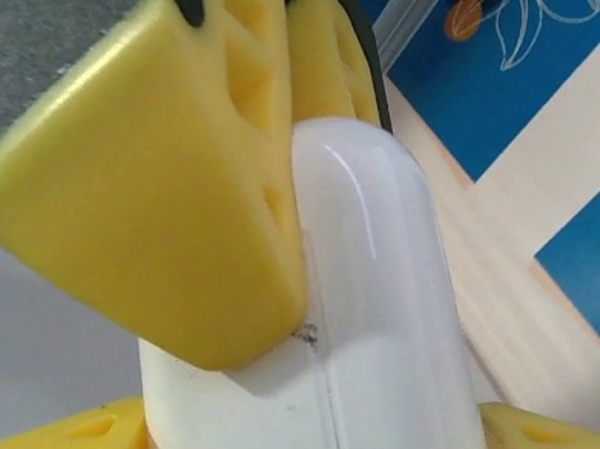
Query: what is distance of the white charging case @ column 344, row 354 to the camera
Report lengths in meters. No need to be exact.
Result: It's 0.07 meters away.
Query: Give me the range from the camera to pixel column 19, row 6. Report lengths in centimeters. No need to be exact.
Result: 6 centimeters from the camera.
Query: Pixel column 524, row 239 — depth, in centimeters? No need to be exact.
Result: Pixel column 524, row 239 sits about 69 centimeters away.
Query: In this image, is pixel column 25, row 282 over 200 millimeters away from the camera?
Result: yes
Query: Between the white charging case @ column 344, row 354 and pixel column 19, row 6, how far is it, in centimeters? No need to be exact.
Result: 5 centimeters or so.
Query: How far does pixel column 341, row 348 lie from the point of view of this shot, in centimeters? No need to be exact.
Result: The camera is 7 centimeters from pixel column 341, row 348.
